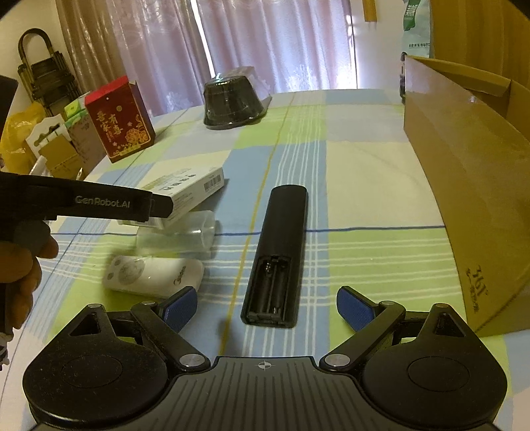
Prompt: The black remote at <280, 255>: how wide?
Response: 4.0 centimetres

Prompt: Which one is more distant from the lens: the white remote at <154, 274> or the cardboard box?
Response: the white remote

